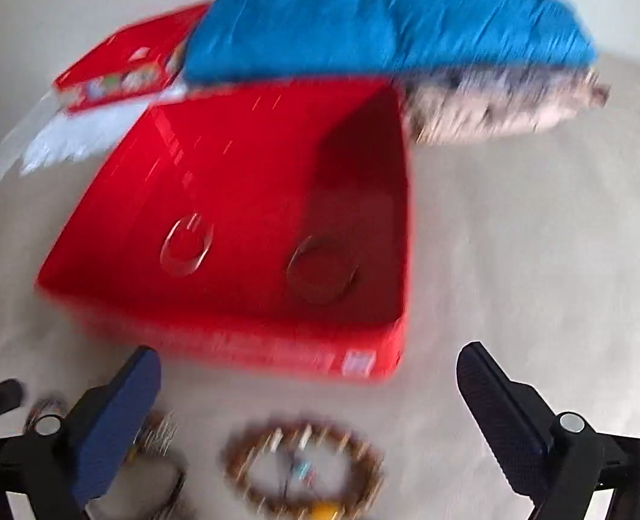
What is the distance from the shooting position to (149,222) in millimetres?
322

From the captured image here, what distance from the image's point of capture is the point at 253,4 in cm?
35.7

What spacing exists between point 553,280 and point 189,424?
0.887 ft

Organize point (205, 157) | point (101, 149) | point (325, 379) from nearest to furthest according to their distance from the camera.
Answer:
point (325, 379)
point (205, 157)
point (101, 149)

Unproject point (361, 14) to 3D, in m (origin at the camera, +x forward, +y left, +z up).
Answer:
(0.318, -0.045, 0.252)

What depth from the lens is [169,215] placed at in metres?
0.323

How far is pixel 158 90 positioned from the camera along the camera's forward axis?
436 mm

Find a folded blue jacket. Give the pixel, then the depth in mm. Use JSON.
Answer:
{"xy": [380, 24], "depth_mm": 314}

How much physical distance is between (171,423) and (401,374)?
0.151m

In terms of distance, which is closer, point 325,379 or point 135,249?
point 325,379

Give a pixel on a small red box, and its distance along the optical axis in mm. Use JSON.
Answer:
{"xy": [123, 63], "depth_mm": 414}

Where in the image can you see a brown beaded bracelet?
[303, 468]

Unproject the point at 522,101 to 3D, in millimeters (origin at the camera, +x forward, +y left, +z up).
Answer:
(315, -211, 160)

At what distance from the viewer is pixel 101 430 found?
68 millimetres

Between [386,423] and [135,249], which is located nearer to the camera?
[386,423]

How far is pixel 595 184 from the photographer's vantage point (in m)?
0.275

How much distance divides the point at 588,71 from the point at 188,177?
46.8cm

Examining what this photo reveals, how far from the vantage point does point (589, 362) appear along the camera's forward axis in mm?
192

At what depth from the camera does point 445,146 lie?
32.5cm

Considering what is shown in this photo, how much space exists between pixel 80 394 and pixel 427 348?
255 mm
